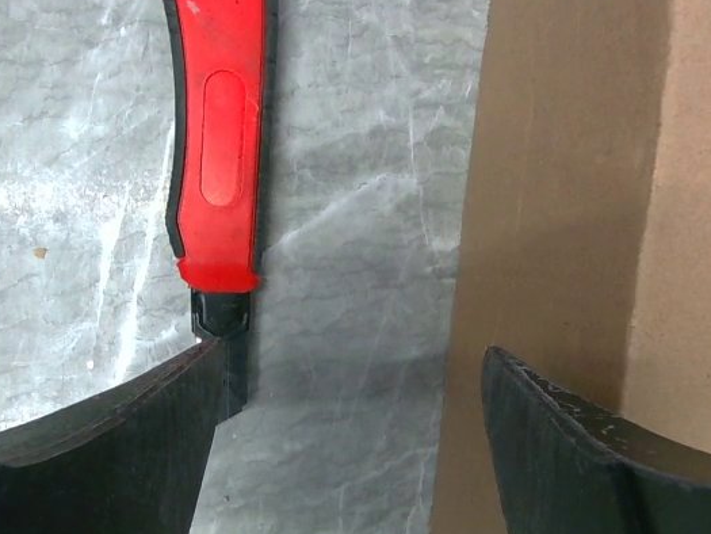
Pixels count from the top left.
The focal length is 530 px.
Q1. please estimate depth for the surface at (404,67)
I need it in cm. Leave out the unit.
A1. 21

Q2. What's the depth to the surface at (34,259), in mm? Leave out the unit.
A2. 185

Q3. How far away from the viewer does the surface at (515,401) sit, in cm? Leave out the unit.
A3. 11

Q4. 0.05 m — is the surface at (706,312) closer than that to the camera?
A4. nope

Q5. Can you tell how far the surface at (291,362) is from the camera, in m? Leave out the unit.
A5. 0.20

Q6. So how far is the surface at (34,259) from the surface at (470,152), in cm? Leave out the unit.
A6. 16

